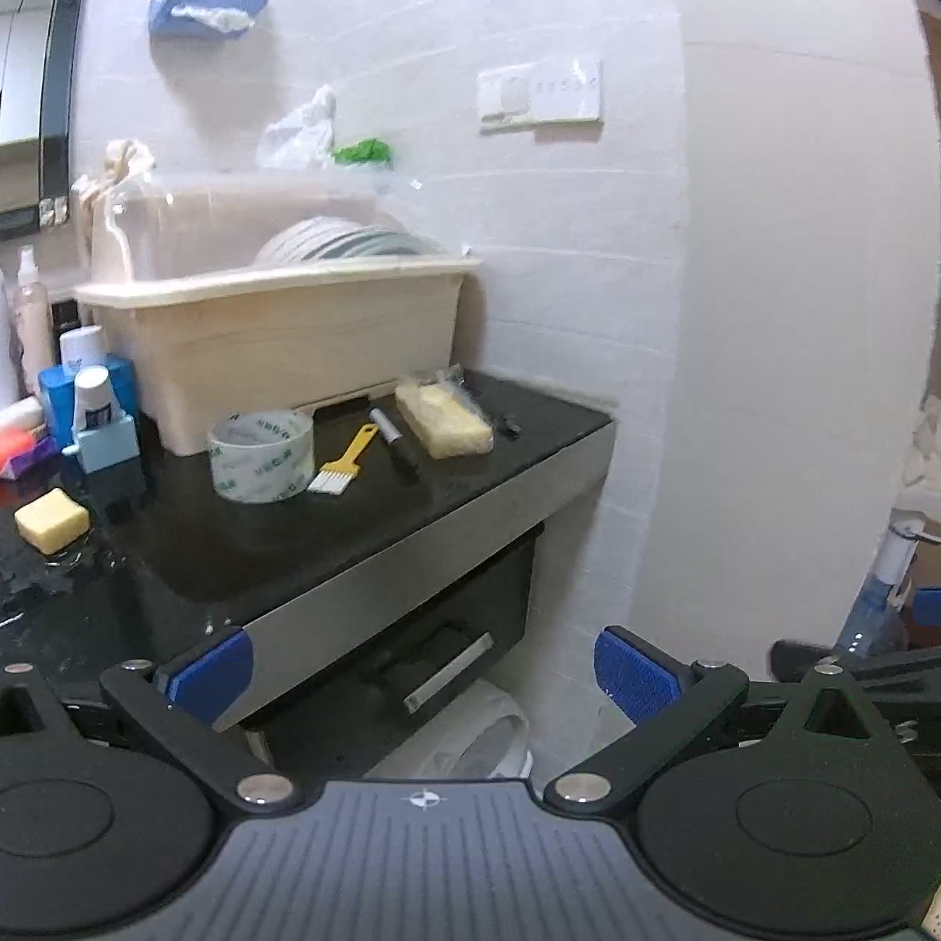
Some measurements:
- Where the small yellow brush seen at (346,460) currently is, that's where the silver bar handle seen at (449,674) should go; what's the move in the camera's left/right, up/down and forward/back directions?
- Left 9.1 centimetres; up 22.1 centimetres; back 13.1 centimetres
- To get the soap bar seen at (51,520) onto the silver bar handle seen at (449,674), is the required image direction down or up?
- Down
- To be at the soap bar seen at (51,520), must the black marker seen at (397,444) go farther from the camera or closer to it?
- Closer
- When the silver bar handle seen at (449,674) is moved to the tape roll seen at (260,454), is the motion up or down in the image?
- Up
